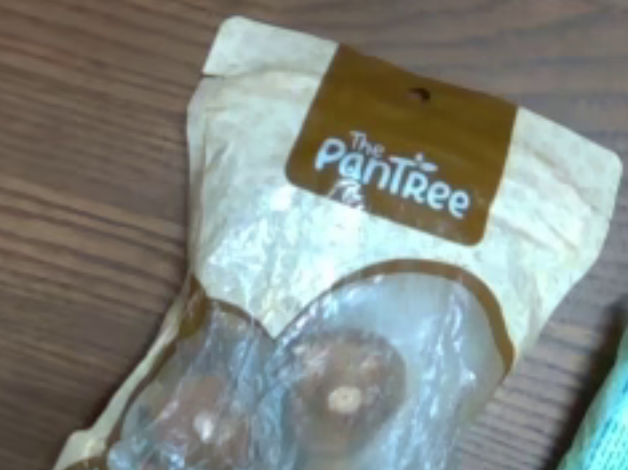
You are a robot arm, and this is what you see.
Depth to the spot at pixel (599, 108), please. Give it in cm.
33.4 cm

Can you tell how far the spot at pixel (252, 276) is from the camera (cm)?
28.5 cm

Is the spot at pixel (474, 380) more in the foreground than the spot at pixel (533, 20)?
Yes

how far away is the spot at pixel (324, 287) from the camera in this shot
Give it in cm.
28.6 cm

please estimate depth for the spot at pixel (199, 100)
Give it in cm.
31.4 cm

